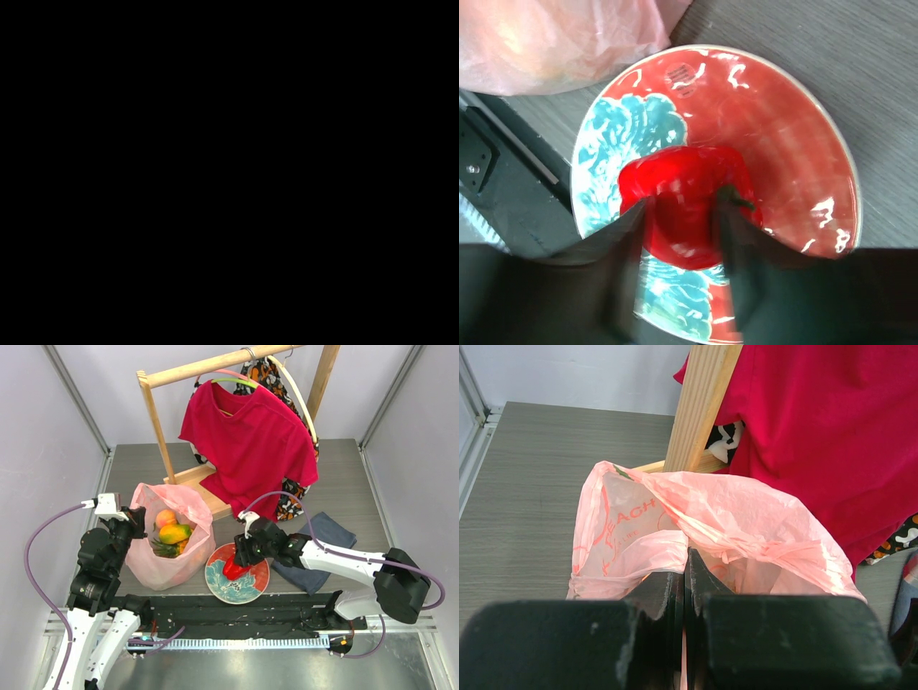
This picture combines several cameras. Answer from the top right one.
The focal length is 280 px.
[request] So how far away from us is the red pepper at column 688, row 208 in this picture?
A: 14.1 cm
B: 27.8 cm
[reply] A: 14.1 cm
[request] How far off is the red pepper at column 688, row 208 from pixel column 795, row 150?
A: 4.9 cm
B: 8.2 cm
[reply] B: 8.2 cm
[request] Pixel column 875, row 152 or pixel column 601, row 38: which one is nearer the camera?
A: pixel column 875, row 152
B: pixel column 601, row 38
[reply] B: pixel column 601, row 38
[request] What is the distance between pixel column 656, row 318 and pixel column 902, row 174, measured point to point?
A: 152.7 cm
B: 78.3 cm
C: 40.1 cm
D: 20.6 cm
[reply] D: 20.6 cm
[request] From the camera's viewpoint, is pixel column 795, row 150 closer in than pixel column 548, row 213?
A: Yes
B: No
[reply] A: Yes
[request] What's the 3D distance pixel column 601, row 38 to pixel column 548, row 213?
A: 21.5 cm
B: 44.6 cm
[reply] A: 21.5 cm
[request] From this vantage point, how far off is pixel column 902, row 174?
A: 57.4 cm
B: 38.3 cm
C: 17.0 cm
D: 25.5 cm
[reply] C: 17.0 cm
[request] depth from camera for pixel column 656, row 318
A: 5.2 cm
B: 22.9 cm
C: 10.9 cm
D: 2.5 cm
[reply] B: 22.9 cm
